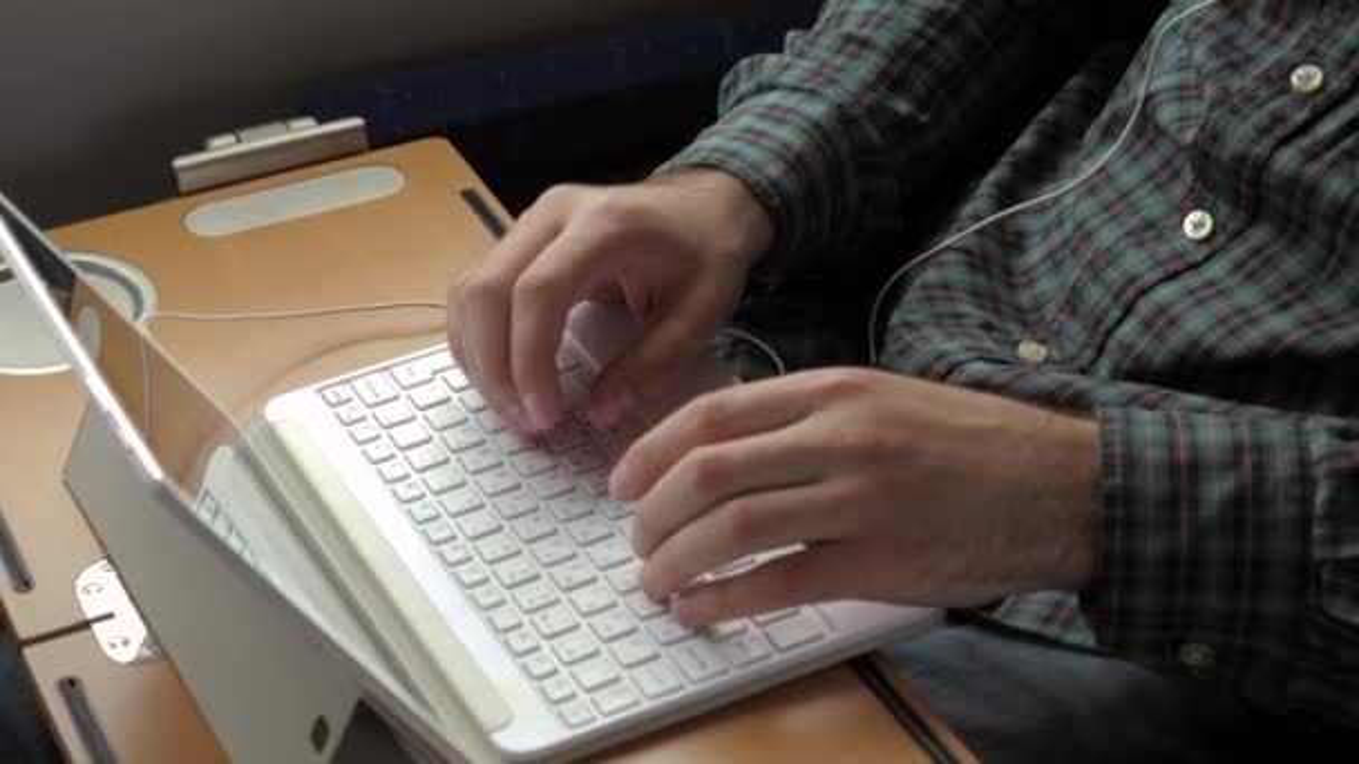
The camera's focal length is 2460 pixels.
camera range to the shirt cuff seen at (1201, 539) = 94.4 cm
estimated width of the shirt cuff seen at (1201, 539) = 10.0 cm
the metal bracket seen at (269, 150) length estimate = 9.9 cm
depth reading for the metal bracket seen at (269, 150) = 123.1 cm
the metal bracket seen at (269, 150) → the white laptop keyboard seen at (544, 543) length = 35.8 cm
